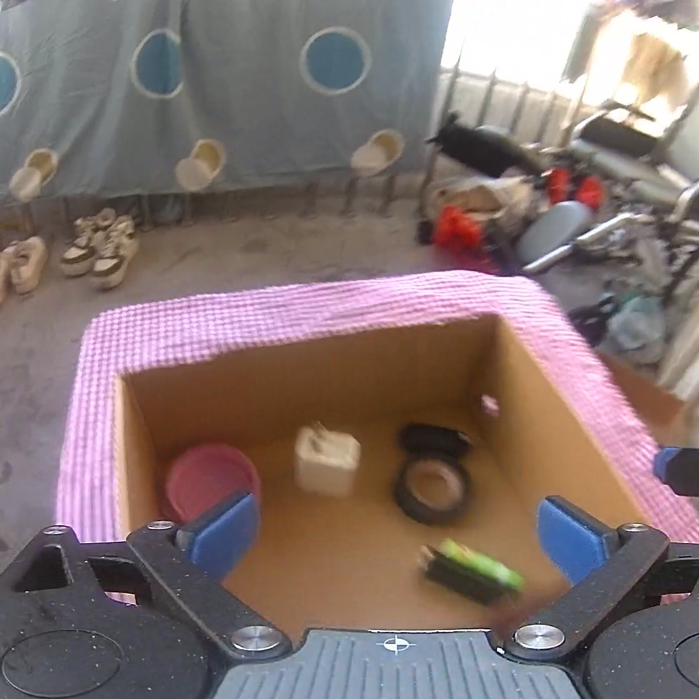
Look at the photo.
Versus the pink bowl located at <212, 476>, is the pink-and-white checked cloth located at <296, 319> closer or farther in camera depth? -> Farther.
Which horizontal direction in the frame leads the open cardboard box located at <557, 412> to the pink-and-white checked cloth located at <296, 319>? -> Left.
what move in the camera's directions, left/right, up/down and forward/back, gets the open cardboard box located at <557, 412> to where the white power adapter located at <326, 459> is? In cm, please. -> Left 17.0 cm, down 3.3 cm, back 0.6 cm.
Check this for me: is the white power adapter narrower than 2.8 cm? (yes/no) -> No.
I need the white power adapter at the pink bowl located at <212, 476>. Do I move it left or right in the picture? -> Left.
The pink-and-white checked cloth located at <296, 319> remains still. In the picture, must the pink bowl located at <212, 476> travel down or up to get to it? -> Up.
